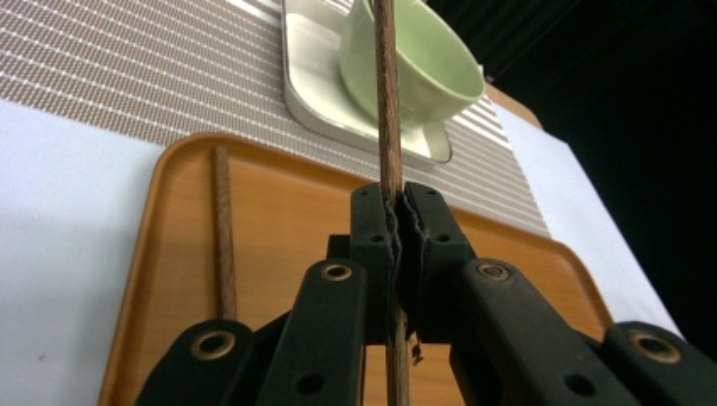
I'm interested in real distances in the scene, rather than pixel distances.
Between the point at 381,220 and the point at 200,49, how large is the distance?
0.653 feet

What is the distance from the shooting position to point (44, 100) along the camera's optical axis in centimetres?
15.4

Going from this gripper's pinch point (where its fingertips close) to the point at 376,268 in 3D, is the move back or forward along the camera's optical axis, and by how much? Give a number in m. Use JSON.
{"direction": "back", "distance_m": 0.037}

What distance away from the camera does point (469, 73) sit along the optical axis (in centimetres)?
30.5

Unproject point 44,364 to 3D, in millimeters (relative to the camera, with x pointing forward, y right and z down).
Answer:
(113, -97, 50)

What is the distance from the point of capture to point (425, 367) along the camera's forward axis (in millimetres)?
191

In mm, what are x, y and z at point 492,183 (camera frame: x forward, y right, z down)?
(366, 134, -20)

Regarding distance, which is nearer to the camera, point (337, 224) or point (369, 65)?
point (337, 224)

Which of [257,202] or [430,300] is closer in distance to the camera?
[430,300]

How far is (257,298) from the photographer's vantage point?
15.8cm

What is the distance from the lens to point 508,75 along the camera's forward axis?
149.4cm

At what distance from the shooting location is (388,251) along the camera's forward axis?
0.249 ft

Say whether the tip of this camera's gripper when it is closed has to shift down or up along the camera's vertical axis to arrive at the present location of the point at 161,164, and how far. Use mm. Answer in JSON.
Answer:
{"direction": "up", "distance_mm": 24}

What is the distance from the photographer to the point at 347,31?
258 millimetres

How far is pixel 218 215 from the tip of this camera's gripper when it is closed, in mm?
90

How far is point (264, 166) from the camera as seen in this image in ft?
0.65

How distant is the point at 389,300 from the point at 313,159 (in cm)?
14.5

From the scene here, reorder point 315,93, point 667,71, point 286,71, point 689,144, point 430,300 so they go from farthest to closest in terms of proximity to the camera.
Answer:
point 667,71
point 689,144
point 315,93
point 286,71
point 430,300

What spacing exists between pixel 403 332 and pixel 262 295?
92 millimetres

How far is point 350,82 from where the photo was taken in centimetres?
26.9

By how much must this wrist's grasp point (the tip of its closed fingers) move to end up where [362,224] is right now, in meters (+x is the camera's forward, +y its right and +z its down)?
(-0.029, -0.009, -0.003)

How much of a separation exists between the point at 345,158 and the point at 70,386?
7.18 inches

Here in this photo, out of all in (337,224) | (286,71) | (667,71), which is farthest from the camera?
(667,71)

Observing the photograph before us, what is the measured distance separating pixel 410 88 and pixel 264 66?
3.97 inches

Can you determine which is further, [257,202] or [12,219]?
[257,202]

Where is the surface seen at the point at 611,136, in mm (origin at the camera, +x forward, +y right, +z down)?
(1242, 862, -230)

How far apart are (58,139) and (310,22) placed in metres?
0.23
